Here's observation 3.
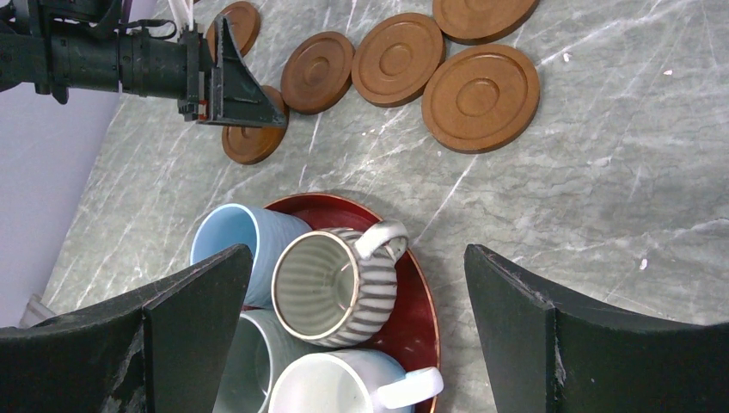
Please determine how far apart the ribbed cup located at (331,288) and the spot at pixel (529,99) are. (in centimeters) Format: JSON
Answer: {"value_cm": 24.9}
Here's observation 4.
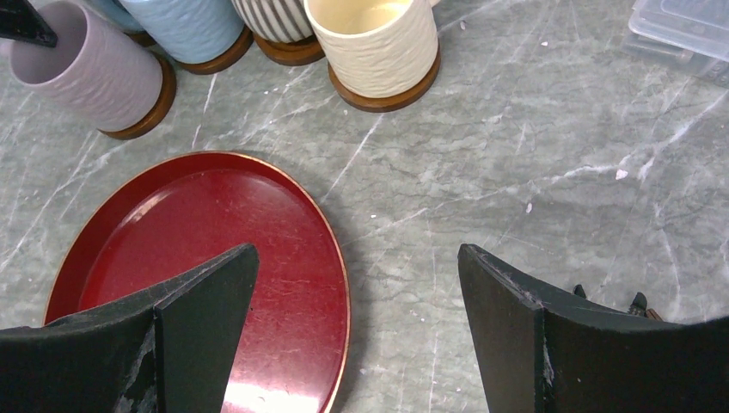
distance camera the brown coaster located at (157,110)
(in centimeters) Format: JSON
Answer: {"value_cm": 40.5}
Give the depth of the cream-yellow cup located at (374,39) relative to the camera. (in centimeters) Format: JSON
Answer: {"value_cm": 27.0}
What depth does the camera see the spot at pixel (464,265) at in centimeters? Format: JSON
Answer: {"value_cm": 14.2}
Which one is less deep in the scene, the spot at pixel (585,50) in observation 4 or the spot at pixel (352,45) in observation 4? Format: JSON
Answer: {"value": "spot at pixel (352,45) in observation 4"}
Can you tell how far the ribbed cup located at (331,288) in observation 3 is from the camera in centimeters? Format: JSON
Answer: {"value_cm": 35.7}
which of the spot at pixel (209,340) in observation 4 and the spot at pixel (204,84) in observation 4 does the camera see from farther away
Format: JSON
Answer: {"value": "spot at pixel (204,84) in observation 4"}
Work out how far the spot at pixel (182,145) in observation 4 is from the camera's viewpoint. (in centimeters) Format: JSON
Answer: {"value_cm": 39.7}
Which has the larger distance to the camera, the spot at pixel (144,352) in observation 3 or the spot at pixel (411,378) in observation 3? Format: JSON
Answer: {"value": "spot at pixel (411,378) in observation 3"}
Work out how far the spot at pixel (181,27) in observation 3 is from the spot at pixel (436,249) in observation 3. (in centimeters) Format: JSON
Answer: {"value_cm": 33.1}
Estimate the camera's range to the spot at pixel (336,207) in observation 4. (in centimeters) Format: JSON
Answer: {"value_cm": 33.9}
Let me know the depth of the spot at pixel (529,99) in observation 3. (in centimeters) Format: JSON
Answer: {"value_cm": 32.7}
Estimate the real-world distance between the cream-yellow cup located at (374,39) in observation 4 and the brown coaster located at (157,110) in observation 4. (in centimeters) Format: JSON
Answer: {"value_cm": 27.2}
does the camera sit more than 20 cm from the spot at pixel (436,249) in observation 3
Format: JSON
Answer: {"value": true}
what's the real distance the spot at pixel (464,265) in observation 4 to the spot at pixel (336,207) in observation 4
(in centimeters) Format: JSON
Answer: {"value_cm": 20.9}
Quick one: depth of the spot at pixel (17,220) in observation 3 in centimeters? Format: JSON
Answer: {"value_cm": 62.8}
